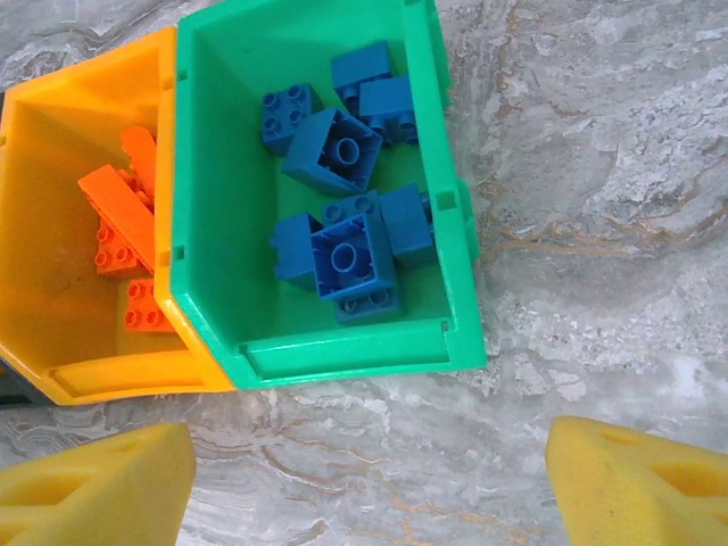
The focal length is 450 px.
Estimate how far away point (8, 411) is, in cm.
31.0
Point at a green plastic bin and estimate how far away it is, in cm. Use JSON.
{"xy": [225, 207], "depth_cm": 22.1}
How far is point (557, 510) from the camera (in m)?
0.191
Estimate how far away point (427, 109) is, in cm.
16.7
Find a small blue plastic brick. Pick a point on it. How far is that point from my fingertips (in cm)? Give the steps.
Where the fingertips would meet: at (370, 441), depth ≈ 9.3 cm
Small blue plastic brick: at (334, 148), depth ≈ 21.8 cm
Ahead = object depth - fingertip depth = 21.8 - 9.3 = 12.5 cm
Right of the fingertips ≈ -1.6 cm
Down from the fingertips ≈ -9.7 cm
Total distance = sqrt(ahead^2 + right^2 + down^2) = sqrt(12.5^2 + (-1.6)^2 + (-9.7)^2) = 15.9 cm
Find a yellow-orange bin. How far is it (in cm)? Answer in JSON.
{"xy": [64, 336], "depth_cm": 25.4}
